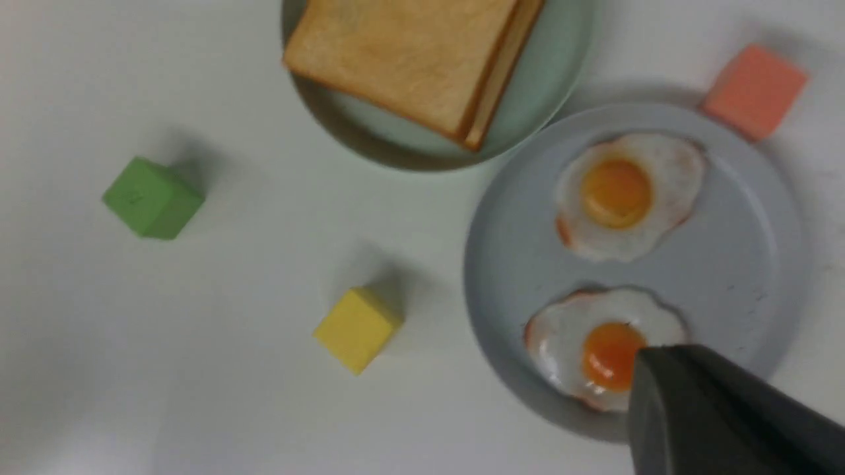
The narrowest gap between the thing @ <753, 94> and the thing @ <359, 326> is 20.2 centimetres.
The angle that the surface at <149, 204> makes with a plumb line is 87°.
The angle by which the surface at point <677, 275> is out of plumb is 89°.
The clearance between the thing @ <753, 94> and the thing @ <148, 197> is 29.8 centimetres.
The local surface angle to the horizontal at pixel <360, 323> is 1°.
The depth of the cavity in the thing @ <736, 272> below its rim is 1.5 centimetres.
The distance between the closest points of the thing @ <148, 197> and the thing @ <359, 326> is 11.3 centimetres.
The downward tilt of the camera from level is 82°.
